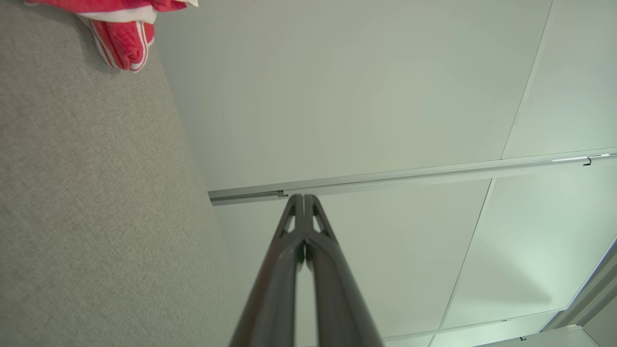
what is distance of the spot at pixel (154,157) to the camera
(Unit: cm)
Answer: 26.5 cm
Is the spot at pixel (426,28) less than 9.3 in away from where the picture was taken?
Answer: no
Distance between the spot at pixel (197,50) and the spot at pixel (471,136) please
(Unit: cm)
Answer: 63.7 cm
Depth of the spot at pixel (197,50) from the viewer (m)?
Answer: 0.478 m
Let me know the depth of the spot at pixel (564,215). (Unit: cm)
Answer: 69.2 cm
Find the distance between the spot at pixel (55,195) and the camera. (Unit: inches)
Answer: 5.6 in
